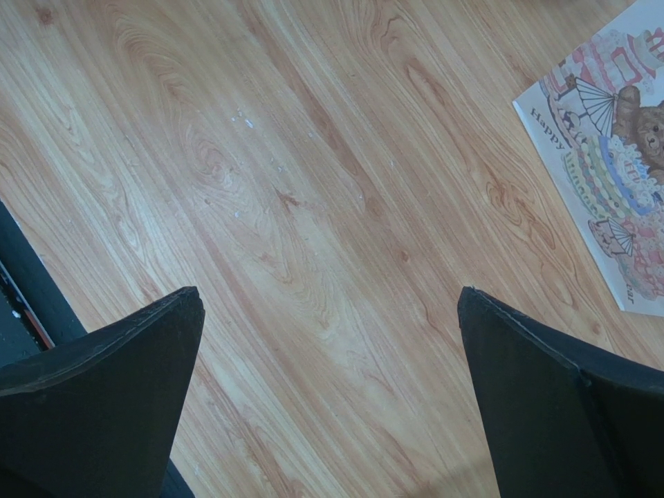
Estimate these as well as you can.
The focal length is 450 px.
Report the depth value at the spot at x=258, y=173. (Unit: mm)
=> About 386 millimeters from the camera.
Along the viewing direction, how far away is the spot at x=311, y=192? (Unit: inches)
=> Approximately 15.2 inches.
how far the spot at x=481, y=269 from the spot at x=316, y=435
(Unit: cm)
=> The distance is about 20.2 centimeters.
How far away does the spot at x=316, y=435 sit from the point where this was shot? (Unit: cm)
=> Somewhere near 38.2 centimeters.
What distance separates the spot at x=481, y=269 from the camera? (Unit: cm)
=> Close to 39.1 centimeters.
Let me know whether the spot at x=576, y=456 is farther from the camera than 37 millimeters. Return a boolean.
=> True
